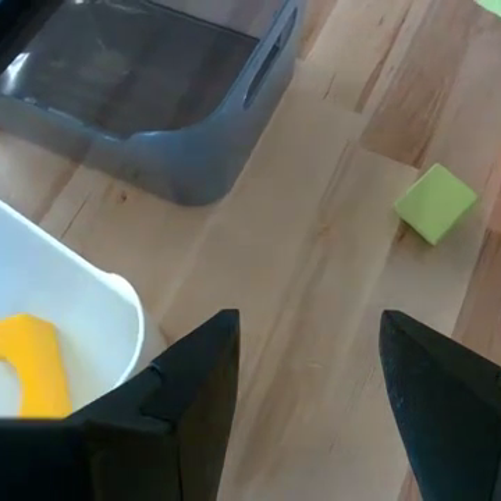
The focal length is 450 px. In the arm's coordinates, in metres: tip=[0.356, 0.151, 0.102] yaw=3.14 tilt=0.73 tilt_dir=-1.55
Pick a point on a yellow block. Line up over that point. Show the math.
Yellow block: at (22, 365)
Where the gripper would land: (305, 383)
Offset right in the picture ≈ -0.130 m
Offset up in the picture ≈ 0.007 m
Picture right, in the arm's axes = (cos(yaw), sin(yaw)) = (cos(3.14), sin(3.14)) = (-1.000, 0.002)
Picture up, in the arm's axes = (-sin(yaw), cos(yaw)) = (-0.002, -1.000)
Move = offset right × picture right + offset up × picture up = -0.130 × (-1.000, 0.002) + 0.007 × (-0.002, -1.000) = (0.130, -0.007) m
Target = tip + move = (0.356, 0.151) + (0.130, -0.007) = (0.486, 0.144) m
Distance to move = √(0.130² + (-0.007)²) = 0.130 m
Lined up to begin with (within 0.02 m)? 0.130 ≥ 0.02, so no
